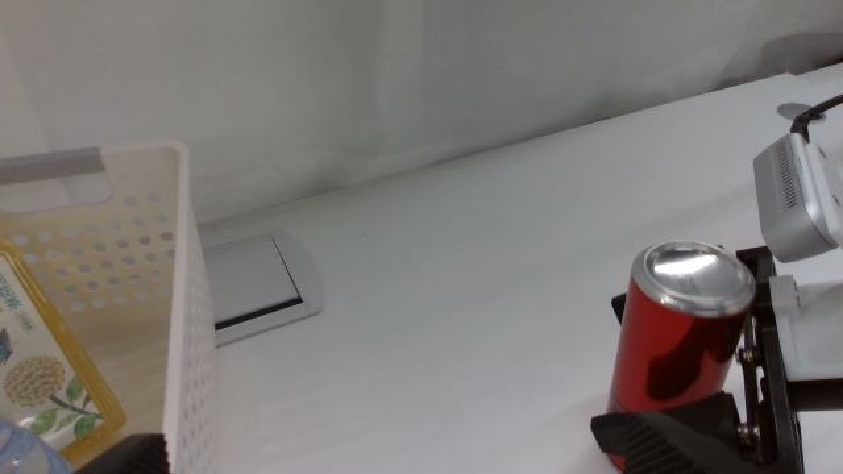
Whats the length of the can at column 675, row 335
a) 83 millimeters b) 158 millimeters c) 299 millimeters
a)

